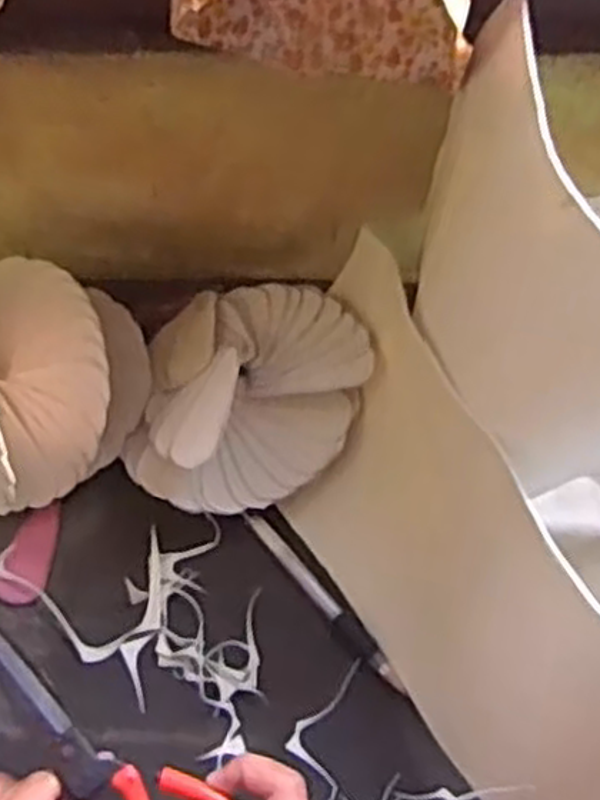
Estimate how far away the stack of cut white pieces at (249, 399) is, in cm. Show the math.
Endpoints: (150, 369), (374, 369)
Actual size ~ 13.0 cm
Size in the image = 374 - 150 = 224 px
Focal length ~ 990 px
Depth = focal length * actual size / size in the image = 990 * 13.0 / 224 = 57.5 cm
